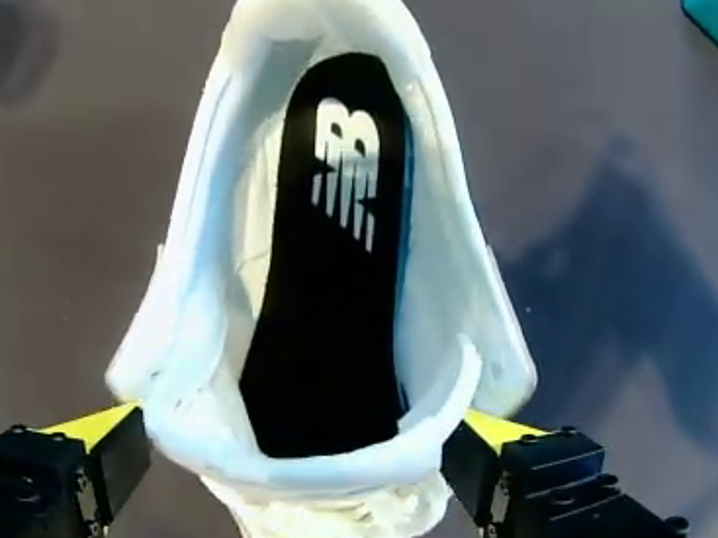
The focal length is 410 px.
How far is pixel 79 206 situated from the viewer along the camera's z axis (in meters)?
0.188

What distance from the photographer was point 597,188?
0.219 metres

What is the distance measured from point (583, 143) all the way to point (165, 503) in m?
0.343

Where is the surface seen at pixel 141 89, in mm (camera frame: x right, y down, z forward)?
(-114, -99, 185)

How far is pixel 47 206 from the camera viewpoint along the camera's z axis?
185 mm

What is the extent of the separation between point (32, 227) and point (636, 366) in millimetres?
403

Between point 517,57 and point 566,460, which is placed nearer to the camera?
point 566,460

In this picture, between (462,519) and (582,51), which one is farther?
(462,519)

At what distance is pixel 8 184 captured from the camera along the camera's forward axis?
0.180 meters

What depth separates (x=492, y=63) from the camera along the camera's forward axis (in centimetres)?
20.4

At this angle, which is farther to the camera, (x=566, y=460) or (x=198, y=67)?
(x=198, y=67)

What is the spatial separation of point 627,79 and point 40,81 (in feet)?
1.240

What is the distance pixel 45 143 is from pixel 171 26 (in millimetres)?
101

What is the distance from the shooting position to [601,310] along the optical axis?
0.228 metres

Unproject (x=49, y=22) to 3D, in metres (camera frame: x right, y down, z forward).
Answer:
(-0.188, -0.159, 0.170)

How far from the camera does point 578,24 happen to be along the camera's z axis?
20.7cm

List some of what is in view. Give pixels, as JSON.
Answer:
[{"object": "shoe", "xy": [317, 114]}, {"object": "black insole", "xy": [327, 272]}]

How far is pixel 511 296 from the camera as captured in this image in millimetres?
220
